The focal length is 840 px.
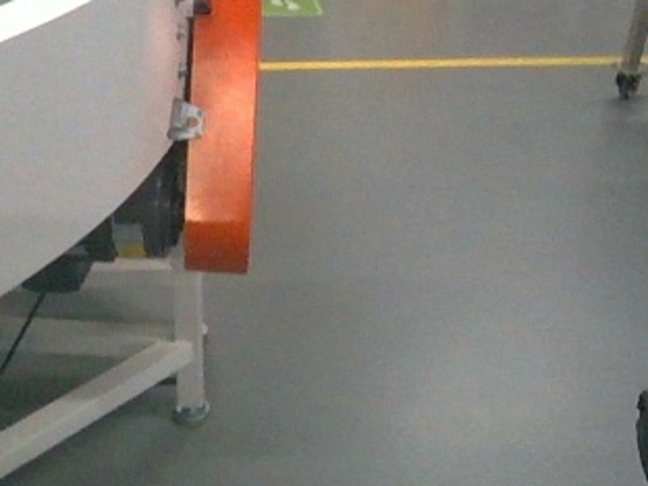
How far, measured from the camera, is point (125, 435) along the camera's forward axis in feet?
4.668

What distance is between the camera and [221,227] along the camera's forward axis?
3.402 feet

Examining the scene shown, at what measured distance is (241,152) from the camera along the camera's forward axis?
103.3cm

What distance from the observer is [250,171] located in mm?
1037

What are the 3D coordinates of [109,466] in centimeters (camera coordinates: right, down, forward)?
(-35.1, 36.4, 136.5)

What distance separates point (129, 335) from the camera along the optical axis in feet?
4.573

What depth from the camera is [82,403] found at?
1.240 m

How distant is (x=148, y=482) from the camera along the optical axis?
1.348 m

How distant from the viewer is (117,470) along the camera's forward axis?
1.362 meters

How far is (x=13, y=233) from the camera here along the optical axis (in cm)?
73.4

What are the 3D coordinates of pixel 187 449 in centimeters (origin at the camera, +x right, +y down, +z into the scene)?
(-22.8, 34.4, 140.8)
